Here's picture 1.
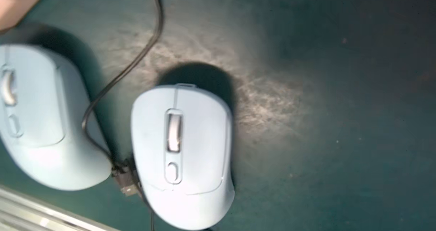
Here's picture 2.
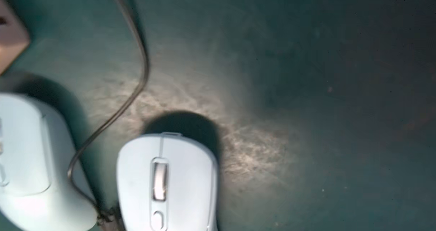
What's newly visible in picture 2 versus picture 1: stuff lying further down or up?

up

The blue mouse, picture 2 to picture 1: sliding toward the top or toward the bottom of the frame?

toward the top

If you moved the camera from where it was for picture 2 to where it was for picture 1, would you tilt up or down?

down

